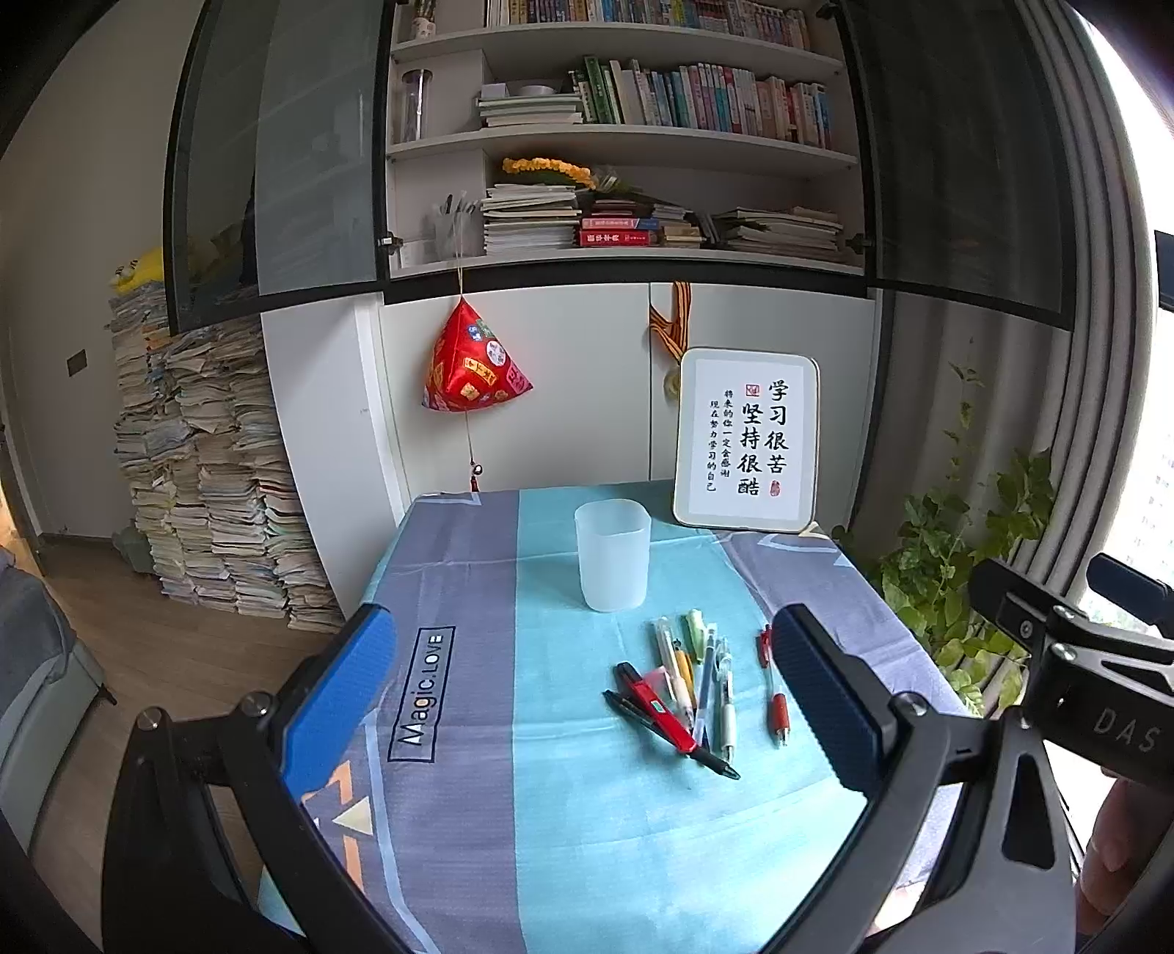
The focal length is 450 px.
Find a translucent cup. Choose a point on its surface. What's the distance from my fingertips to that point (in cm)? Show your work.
Where the fingertips would meet: pixel (589, 596), depth: about 13.1 cm
Translucent cup: pixel (613, 555), depth: about 41.1 cm
Forward = object depth - fingertip depth = 41.1 - 13.1 = 28.0 cm
Right of the fingertips: about 2.2 cm
Down from the fingertips: about 3.5 cm
Straight-line distance = sqrt(forward^2 + right^2 + down^2) = sqrt(28.0^2 + 2.2^2 + 3.5^2) = 28.3 cm
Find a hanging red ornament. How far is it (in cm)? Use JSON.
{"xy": [474, 371], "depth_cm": 69.1}
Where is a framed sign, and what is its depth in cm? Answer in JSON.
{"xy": [747, 439], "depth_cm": 56.2}
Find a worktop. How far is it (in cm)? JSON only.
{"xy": [588, 845], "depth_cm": 22.1}
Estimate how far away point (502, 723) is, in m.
0.32
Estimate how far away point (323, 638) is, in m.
1.05
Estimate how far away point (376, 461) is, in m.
0.82
